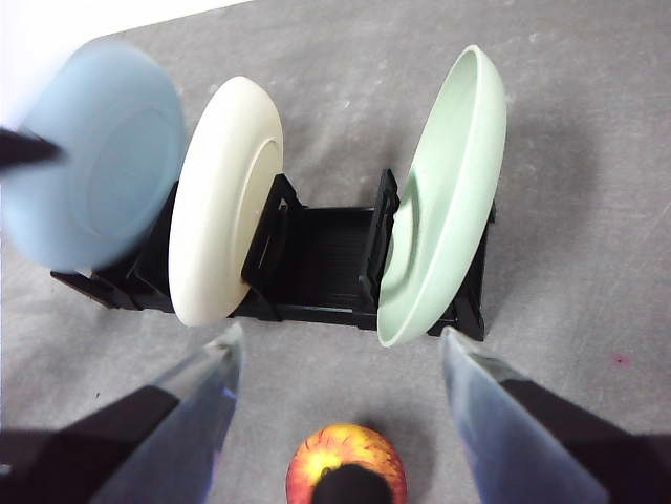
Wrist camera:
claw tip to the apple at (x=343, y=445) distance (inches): 7.1
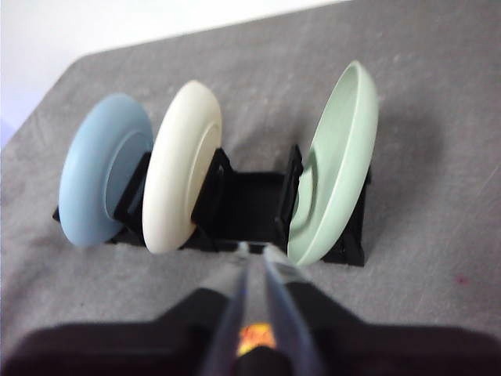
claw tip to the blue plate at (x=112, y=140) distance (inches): 13.0
